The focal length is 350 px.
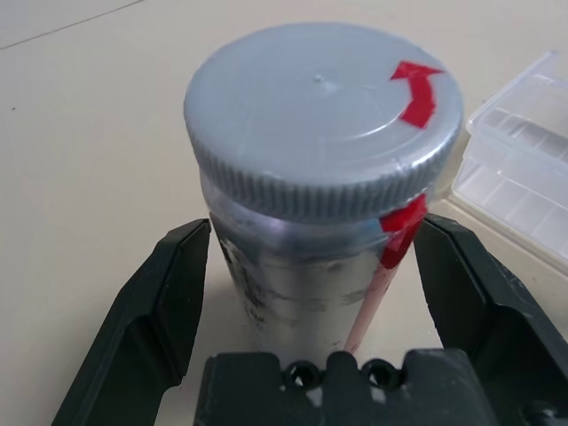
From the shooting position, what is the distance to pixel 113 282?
176mm

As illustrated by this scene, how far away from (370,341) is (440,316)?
0.222 ft

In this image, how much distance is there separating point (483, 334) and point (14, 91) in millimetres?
340

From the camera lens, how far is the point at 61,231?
7.61 inches

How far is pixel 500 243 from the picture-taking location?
18.9cm

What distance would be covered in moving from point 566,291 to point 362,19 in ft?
1.03

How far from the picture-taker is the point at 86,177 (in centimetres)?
21.8

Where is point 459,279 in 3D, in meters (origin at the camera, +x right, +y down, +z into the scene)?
(0.045, 0.017, 0.090)

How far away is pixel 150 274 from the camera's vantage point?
0.280 ft

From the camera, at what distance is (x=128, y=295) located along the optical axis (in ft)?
0.26

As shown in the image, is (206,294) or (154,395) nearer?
(154,395)

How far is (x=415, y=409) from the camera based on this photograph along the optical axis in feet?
0.18

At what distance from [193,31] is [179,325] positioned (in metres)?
0.32

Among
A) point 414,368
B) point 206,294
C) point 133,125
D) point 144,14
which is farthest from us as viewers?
point 144,14

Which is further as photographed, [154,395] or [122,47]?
[122,47]

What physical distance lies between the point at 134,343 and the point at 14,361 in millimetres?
122

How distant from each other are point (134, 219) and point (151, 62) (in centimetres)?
16.9

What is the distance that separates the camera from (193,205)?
8.13 inches

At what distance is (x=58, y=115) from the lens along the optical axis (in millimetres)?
253

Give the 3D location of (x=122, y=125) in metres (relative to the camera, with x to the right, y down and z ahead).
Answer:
(-0.115, -0.063, 0.248)

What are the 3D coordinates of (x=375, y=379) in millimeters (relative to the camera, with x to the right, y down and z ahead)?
(17, 30, 64)

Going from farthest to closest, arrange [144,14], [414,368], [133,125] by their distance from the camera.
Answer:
[144,14]
[133,125]
[414,368]
